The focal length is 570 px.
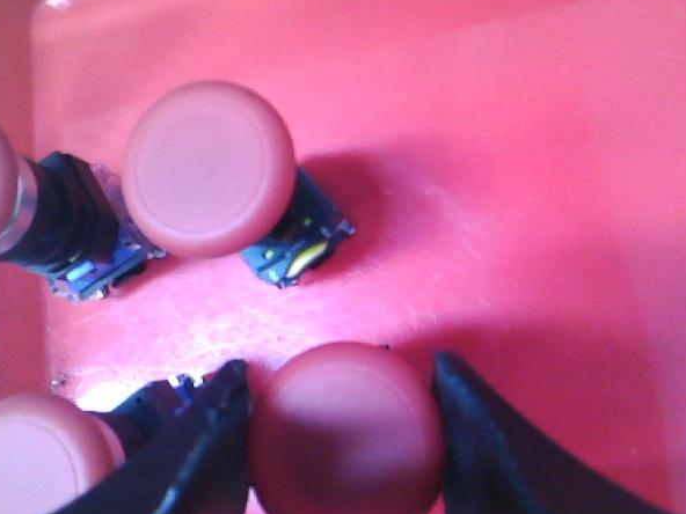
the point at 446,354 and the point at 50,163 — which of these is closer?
the point at 446,354

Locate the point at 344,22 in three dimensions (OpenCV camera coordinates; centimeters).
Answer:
(0.1, -8.3, 20.1)

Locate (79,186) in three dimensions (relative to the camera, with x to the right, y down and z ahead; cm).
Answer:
(-7.6, -2.0, 16.4)

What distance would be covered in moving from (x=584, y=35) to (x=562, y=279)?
8.0 centimetres

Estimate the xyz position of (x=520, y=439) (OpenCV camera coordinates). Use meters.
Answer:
(0.025, 0.026, 0.082)

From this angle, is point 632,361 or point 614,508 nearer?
point 614,508

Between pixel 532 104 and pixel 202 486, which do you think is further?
pixel 532 104

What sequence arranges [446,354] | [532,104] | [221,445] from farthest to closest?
[532,104]
[446,354]
[221,445]

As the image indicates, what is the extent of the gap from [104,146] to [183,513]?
0.171 m

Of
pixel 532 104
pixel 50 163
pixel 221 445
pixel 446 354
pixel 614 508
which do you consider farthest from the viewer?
pixel 532 104

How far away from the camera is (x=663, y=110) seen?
17.9 cm

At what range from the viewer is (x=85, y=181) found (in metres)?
0.169

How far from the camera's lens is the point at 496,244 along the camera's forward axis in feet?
0.594

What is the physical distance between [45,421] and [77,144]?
12.7 cm

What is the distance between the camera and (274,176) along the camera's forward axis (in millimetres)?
115

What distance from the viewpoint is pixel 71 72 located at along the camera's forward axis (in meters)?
0.215

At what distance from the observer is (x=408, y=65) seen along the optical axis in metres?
0.195

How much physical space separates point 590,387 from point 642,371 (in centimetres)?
1.5

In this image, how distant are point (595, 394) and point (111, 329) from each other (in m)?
0.157

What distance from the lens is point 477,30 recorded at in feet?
0.631

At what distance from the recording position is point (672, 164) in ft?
0.578

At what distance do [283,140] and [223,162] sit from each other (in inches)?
0.52

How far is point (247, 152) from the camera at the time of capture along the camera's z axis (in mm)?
116
